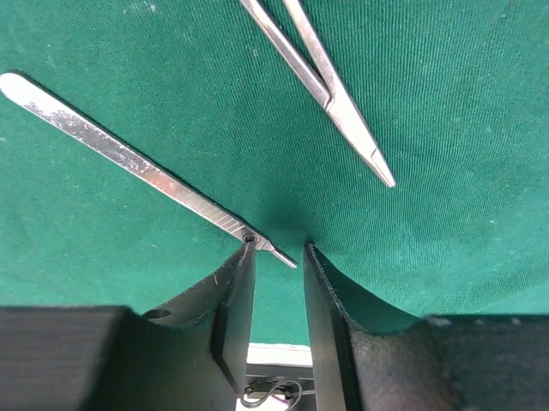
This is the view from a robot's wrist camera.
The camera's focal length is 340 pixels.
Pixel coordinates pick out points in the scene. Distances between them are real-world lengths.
The point at x=389, y=44 to the point at x=332, y=343, how far?
=> 70 mm
depth check: the point at x=332, y=343 beyond the point at x=471, y=80? Write 1 for yes and 0 for no.
=> 0
Compute the norm of the vector from the point at x=286, y=80 to the point at x=18, y=139.
=> 83 mm
How far away does the point at x=496, y=247 sit from the point where this was shot?
=> 149 mm
